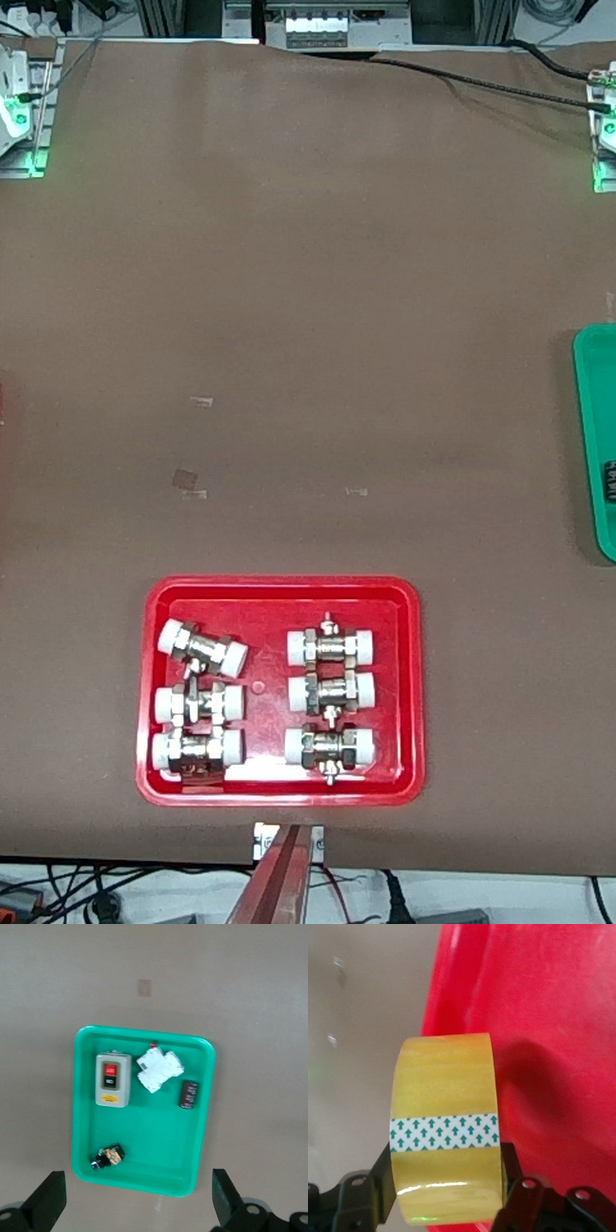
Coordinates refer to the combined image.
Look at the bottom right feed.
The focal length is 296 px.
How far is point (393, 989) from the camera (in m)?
0.33
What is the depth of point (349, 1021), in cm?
43.1
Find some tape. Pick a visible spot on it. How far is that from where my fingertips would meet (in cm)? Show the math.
Where the fingertips would meet: pixel (451, 1157), depth ≈ 16.4 cm
Tape: pixel (447, 1087), depth ≈ 13.4 cm
Ahead = object depth − fingertip depth = 13.4 − 16.4 = -3.0 cm
Right of the fingertips ≈ 0.0 cm
Down from the fingertips ≈ -4.3 cm
Total distance = √(ahead² + right² + down²) = √((-3.0)² + 0.0² + (-4.3)²) = 5.2 cm
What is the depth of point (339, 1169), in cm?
52.9
